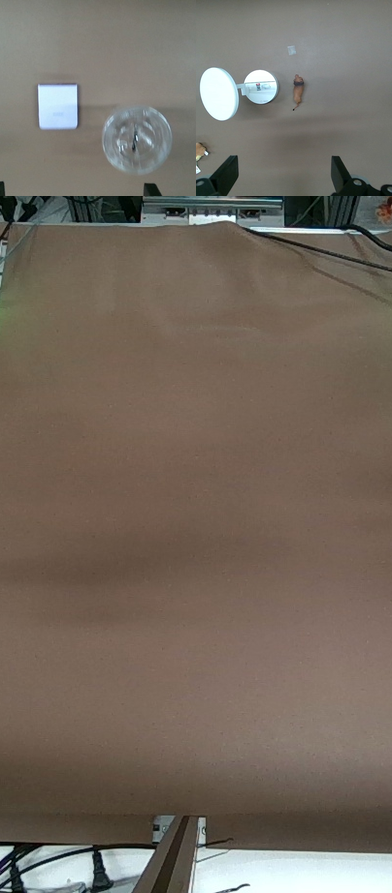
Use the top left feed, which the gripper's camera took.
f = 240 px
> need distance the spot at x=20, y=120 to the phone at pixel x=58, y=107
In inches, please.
Roughly 3.3in.
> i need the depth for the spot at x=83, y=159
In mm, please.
Roughly 484mm.
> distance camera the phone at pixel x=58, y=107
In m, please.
Roughly 0.456m.
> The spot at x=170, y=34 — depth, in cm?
Roughly 45.9cm.
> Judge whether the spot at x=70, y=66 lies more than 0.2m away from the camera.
Yep.
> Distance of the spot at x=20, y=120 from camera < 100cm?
Yep.
